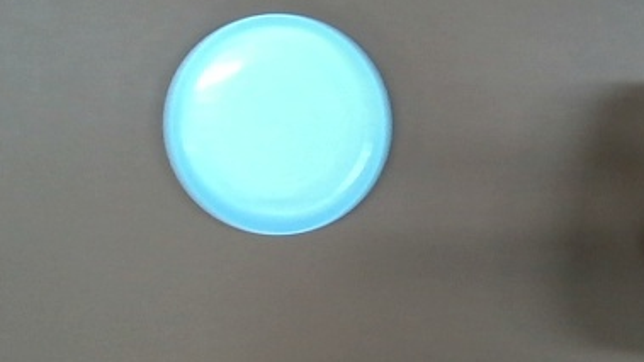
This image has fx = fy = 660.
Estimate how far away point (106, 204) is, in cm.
56.8
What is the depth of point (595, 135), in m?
0.608
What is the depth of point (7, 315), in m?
0.571
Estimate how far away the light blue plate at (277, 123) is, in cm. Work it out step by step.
Real span ≈ 19.2 cm
Edge pixels: (163, 124), (391, 124)
Span in pixels = 391 - 163 = 228 px
Depth = focal length · real span / span in pixels = 660 · 19.2 / 228 = 55.6 cm
